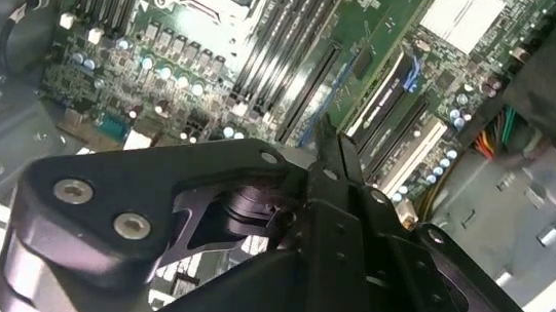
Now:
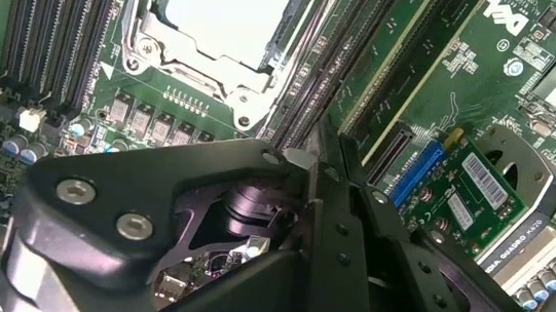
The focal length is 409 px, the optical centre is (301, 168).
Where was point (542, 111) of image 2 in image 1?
[423, 34]
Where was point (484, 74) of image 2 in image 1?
[385, 9]
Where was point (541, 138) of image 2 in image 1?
[425, 53]
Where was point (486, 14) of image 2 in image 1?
out of view
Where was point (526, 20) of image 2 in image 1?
out of view
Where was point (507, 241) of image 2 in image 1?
[381, 94]
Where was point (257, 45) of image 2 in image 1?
out of view
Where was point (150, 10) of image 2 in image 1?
out of view
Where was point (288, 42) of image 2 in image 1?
out of view
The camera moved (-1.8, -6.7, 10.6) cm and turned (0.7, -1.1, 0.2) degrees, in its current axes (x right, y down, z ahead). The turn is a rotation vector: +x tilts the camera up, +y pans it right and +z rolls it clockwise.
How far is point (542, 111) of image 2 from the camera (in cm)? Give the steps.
Same point in image 1: (423, 34)
Lens distortion: small
Corrected for the turn = (423, 34) rotated by (-0.7, 1.1, -0.2) degrees = (431, 38)
Parallax in x = 431 - 542 = -111 px
Pixels from centre = 431 - 301 = 130 px
Depth = (focal length * move right - pixels from centre * move ahead) / parallax = (409 * (-1.8) - 130 * 10.6) / (-111) = (-736.2 - 1378) / (-111) = -2114.2 / (-111) = 19.0 cm
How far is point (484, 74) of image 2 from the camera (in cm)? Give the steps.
Same point in image 1: (385, 9)
Lens distortion: small
Corrected for the turn = (385, 9) rotated by (-0.7, 1.1, -0.2) degrees = (392, 14)
Parallax in x = 392 - 484 = -92 px
Pixels from centre = 392 - 301 = 91 px
Depth = (focal length * move right - pixels from centre * move ahead) / parallax = (409 * (-1.8) - 91 * 10.6) / (-92) = (-736.2 - 964.6) / (-92) = -1700.8 / (-92) = 18.5 cm
